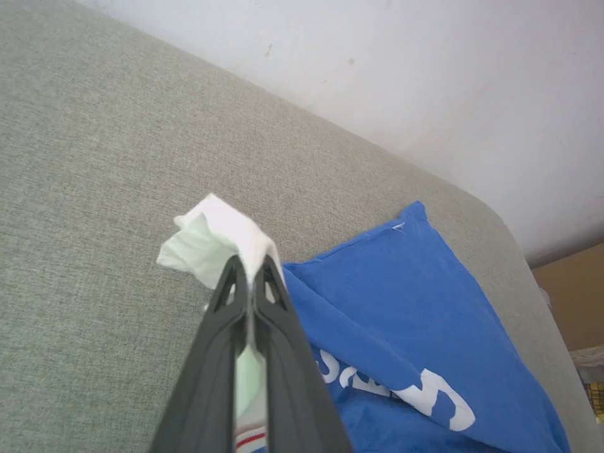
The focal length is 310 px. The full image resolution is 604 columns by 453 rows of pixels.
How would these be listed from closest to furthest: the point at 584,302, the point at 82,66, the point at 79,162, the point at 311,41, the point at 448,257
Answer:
the point at 79,162
the point at 82,66
the point at 448,257
the point at 311,41
the point at 584,302

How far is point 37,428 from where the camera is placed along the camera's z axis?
0.129 metres

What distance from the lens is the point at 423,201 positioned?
0.448 meters

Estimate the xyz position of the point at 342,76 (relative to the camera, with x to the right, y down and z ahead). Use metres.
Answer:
(0.068, -0.254, 0.529)

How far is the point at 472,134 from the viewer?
0.651m

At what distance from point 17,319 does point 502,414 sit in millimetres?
372

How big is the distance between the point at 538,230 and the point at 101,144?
3.670ft

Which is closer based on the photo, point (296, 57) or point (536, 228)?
point (296, 57)

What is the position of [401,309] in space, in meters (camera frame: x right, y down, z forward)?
(0.089, 0.075, 0.295)

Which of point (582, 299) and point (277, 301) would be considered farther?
point (582, 299)

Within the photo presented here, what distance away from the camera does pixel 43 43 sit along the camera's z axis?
0.761 ft

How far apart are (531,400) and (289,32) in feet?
1.785

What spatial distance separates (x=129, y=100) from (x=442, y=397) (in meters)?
0.341

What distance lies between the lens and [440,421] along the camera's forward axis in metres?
0.233

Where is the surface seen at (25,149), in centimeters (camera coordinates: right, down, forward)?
(-17.7, -5.0, 17.5)

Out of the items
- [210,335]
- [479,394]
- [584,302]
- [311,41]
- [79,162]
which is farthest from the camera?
[584,302]

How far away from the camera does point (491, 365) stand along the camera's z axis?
32.7 cm

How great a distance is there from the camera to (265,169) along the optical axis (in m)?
0.294

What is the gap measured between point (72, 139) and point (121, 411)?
17.8 centimetres

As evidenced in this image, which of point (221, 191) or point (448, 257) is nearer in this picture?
point (221, 191)

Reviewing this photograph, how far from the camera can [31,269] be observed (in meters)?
0.150

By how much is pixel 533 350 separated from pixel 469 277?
12.7cm

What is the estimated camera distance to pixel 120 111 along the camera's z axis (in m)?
0.235
